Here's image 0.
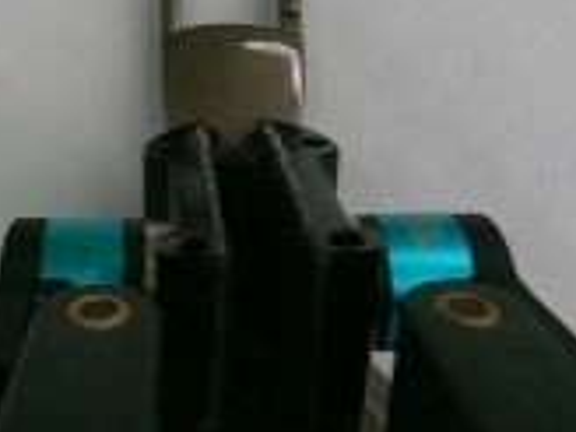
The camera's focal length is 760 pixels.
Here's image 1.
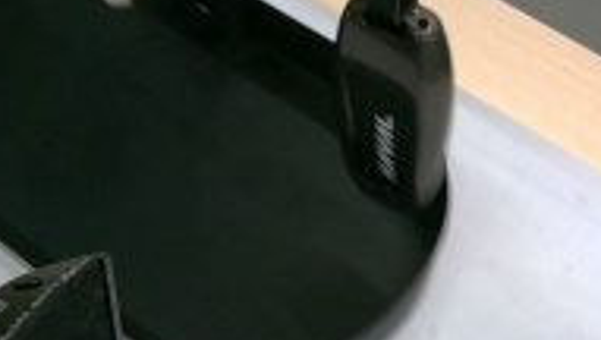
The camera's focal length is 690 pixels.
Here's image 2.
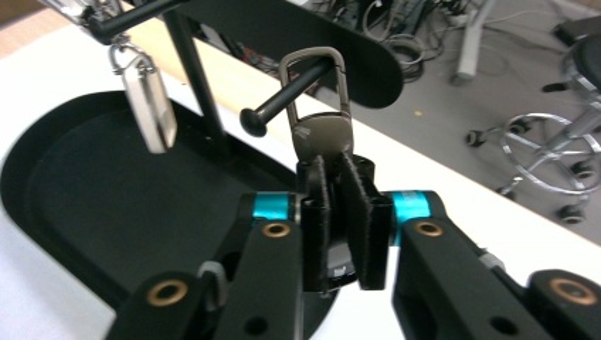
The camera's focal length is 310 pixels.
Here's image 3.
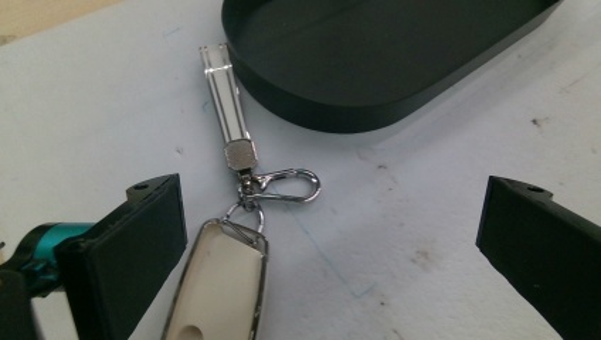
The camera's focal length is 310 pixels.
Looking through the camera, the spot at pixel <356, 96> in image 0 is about 120 mm away.
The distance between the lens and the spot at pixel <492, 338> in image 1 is 261 mm.
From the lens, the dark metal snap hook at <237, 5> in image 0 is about 117 mm away.
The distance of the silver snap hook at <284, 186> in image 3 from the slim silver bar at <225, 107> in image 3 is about 57 mm.
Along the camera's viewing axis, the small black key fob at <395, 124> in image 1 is 219 mm out.
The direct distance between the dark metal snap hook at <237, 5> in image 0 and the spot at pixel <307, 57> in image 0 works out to 14 mm.
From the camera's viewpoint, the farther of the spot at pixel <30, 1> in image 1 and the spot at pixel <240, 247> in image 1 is the spot at pixel <30, 1> in image 1.
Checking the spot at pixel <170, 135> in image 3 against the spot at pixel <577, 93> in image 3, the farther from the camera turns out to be the spot at pixel <577, 93> in image 3.
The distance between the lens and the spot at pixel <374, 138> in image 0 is 120 mm.
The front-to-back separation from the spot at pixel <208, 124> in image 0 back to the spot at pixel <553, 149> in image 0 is 30 mm.
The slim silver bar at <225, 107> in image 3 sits 177 mm from the camera.
